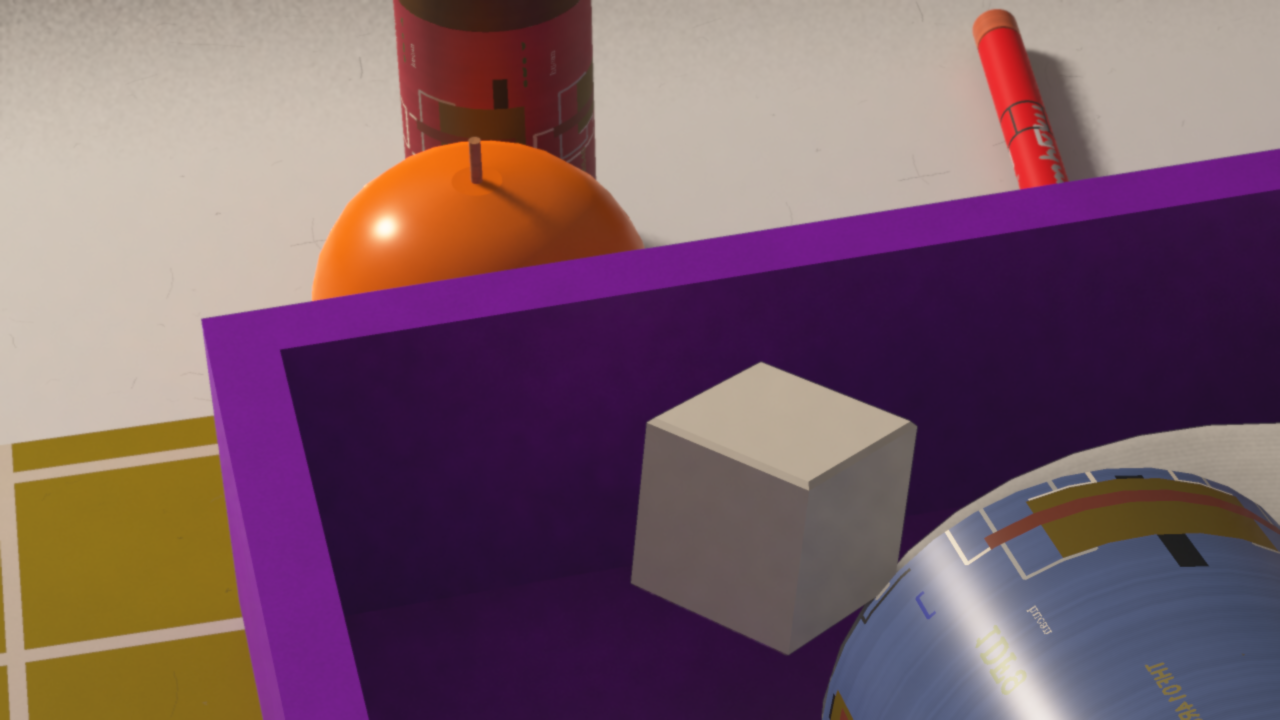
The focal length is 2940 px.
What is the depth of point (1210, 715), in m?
0.395
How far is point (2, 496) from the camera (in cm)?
64.0
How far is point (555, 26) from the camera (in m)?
0.646
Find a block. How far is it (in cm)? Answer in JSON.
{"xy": [772, 505], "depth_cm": 50.7}
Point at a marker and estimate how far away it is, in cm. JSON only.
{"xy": [1017, 100], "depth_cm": 73.5}
